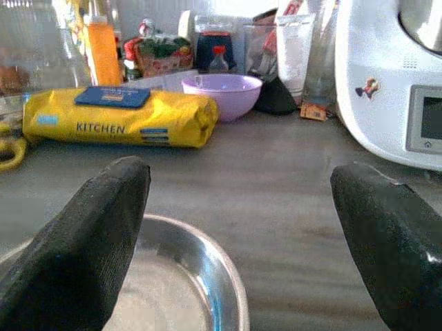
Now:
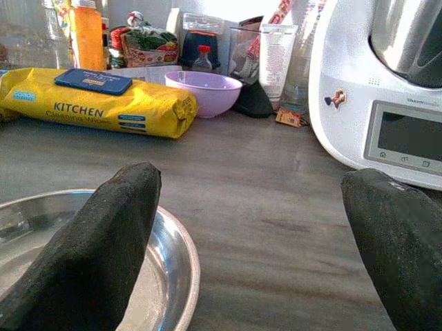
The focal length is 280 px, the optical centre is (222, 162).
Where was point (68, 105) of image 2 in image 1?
[90, 125]
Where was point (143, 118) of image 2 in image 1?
[166, 130]
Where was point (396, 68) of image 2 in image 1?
[433, 46]
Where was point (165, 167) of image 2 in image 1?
[193, 179]
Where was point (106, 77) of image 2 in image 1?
[124, 92]
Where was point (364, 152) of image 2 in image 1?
[406, 144]
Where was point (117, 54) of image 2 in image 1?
[132, 66]
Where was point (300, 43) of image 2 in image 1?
[319, 32]
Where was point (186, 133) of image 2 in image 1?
[210, 140]
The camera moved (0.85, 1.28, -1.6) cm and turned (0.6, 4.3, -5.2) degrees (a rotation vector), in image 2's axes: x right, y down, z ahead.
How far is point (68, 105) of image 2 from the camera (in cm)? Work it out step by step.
Match in image 1: (90, 125)
Lens distortion: small
Without the rotation = (90, 125) rotated by (-0.6, -4.3, 5.2) degrees = (68, 113)
Disparity in y = 113 − 105 = 8 px, too small to triangulate
Depth ≈ 34.5 cm
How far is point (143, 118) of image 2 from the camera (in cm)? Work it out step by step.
Match in image 1: (166, 130)
Lens distortion: small
Without the rotation = (166, 130) rotated by (-0.6, -4.3, 5.2) degrees = (147, 126)
Disparity in y = 126 − 118 = 8 px, too small to triangulate
Depth ≈ 34.8 cm
